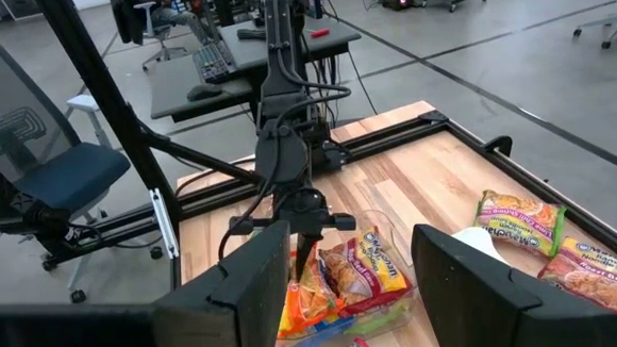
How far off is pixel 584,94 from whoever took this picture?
251.1cm
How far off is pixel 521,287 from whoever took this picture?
6.3cm
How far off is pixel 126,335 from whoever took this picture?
3.5cm
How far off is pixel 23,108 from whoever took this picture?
171.5cm
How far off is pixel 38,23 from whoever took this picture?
579.7cm
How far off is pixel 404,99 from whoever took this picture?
289.6cm
